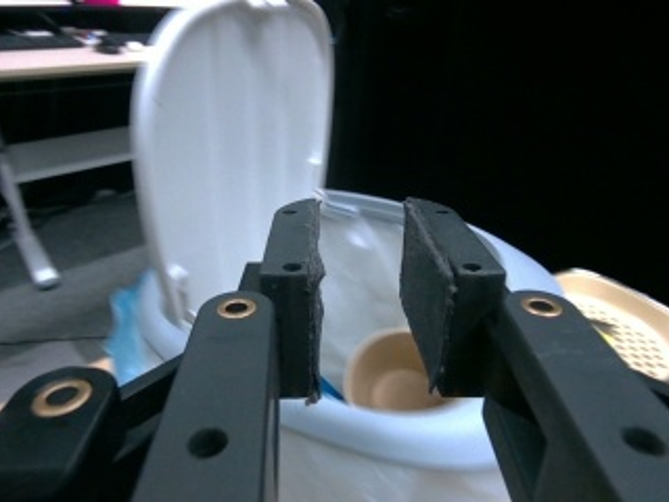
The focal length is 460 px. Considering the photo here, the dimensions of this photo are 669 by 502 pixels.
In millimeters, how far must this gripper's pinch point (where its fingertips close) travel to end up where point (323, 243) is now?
225

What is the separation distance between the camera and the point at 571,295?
489 millimetres

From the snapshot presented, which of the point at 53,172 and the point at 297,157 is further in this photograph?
the point at 53,172

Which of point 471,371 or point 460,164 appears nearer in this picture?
point 471,371

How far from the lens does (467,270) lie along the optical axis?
7.9 cm

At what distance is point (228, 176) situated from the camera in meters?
0.21

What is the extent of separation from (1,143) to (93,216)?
512 millimetres

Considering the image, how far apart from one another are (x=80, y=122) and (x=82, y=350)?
1061 mm

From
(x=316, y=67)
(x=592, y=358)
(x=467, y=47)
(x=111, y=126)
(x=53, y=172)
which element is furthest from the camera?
(x=111, y=126)

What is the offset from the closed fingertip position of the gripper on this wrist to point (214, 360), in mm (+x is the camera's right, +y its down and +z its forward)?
(-21, 20, -44)

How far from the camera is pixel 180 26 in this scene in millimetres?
148

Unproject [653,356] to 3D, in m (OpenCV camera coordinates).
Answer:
(0.302, 0.100, 0.429)

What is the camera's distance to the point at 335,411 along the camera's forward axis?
0.547 ft

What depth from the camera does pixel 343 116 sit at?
64.82 inches

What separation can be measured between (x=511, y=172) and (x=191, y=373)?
1.41 meters

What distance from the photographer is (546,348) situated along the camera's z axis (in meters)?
0.07

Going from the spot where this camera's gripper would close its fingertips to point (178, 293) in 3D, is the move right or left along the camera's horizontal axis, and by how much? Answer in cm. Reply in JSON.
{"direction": "left", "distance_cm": 6.8}

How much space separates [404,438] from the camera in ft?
0.53

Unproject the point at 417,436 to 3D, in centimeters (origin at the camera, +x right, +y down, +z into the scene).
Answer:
(3.0, 6.7, 16.3)

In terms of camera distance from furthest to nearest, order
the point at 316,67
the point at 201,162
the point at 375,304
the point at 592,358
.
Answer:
the point at 375,304 → the point at 316,67 → the point at 201,162 → the point at 592,358

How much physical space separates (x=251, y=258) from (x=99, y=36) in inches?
71.27

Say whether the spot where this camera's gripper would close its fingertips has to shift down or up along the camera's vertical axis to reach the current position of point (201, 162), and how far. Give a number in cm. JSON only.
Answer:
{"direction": "up", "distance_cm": 3.2}

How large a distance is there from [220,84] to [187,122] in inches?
1.02

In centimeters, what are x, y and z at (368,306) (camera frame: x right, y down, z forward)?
(2.6, 4.2, 34.8)

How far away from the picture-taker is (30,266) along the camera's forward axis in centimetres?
163.4

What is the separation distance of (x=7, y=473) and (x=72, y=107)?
219.5 centimetres

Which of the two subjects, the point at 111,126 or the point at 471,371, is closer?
the point at 471,371
